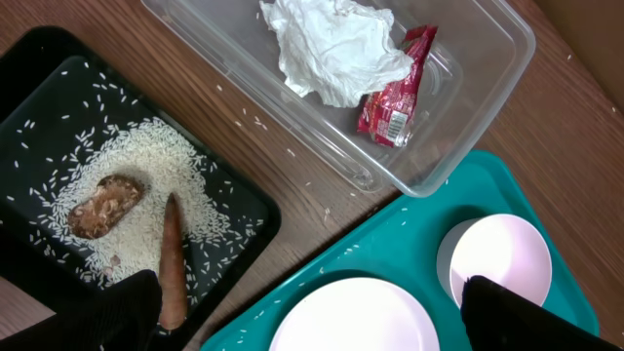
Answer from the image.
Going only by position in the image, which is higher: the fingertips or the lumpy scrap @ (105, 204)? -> the lumpy scrap @ (105, 204)
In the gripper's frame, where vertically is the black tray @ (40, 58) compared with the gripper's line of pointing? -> up: 43 mm
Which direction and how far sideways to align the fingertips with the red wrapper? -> right: 87 mm
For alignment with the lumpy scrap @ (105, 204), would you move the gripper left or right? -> left
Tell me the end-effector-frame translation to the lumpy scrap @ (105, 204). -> left: 184 mm / down: 73 mm / forward: 168 mm
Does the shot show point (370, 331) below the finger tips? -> yes
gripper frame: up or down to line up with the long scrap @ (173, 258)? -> down
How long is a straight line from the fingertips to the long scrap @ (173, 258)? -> 241 mm
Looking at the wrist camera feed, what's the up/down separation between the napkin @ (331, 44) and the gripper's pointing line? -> up: 53 mm
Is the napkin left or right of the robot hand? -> right
